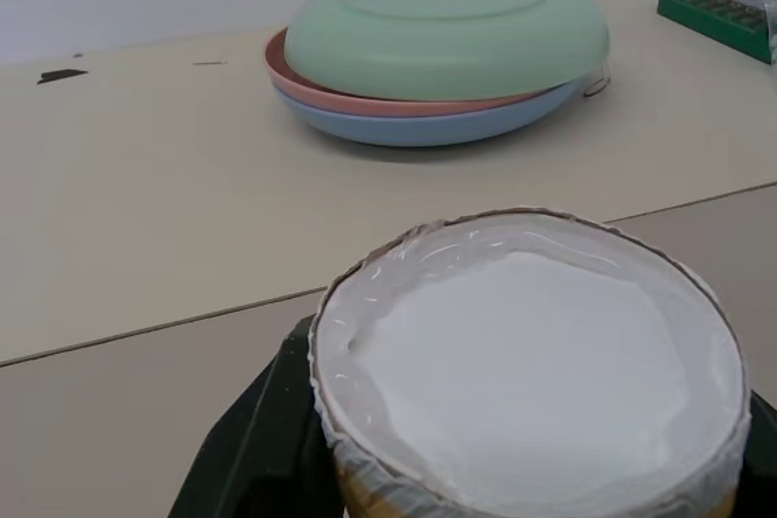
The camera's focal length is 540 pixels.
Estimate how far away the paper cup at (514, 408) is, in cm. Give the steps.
Physical span ≈ 5.0 cm
Edge pixels: (317, 408), (747, 408)
Span in the image = 747 - 317 = 430 px
Distance = focal length · physical span / span in the image = 540 · 5.0 / 430 = 6.3 cm
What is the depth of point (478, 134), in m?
0.268
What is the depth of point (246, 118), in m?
0.335
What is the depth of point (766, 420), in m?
0.065
